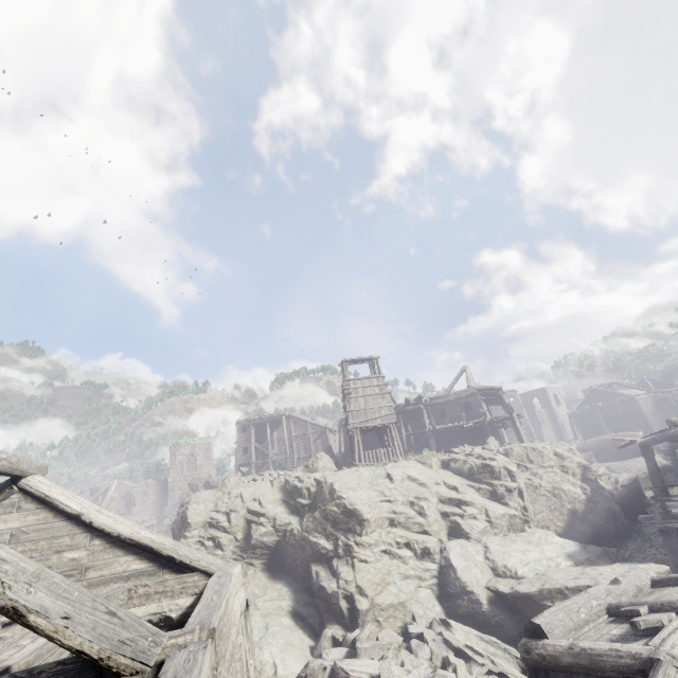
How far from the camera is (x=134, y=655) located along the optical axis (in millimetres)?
3297

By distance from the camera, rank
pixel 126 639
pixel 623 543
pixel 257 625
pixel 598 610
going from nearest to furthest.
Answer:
pixel 126 639
pixel 598 610
pixel 257 625
pixel 623 543

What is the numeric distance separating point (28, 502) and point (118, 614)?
607 centimetres

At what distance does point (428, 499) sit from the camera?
16.1 metres

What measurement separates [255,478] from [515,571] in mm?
13006

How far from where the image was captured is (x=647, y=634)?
603 centimetres

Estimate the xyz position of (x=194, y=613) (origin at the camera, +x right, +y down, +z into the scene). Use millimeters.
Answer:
(-1886, 3586, 4422)

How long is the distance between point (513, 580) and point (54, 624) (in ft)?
47.2

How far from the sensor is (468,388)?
31.8 metres

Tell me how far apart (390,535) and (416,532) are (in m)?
1.32

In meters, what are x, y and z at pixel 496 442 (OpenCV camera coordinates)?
(11.17, 7.34, 24.08)

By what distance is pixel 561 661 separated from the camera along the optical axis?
6.00 meters

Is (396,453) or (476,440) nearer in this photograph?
(396,453)

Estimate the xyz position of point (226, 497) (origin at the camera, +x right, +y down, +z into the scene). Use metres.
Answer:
(-5.94, 8.34, 17.84)

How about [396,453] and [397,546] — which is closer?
[397,546]

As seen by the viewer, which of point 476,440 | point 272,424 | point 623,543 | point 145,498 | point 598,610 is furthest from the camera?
point 145,498

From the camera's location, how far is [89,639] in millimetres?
3271

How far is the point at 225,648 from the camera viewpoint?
433cm

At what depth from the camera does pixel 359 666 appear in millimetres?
9719

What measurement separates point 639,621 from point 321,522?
11.6 meters

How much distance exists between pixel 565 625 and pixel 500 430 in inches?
1563

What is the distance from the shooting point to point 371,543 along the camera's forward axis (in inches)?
548

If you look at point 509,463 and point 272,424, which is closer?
point 509,463
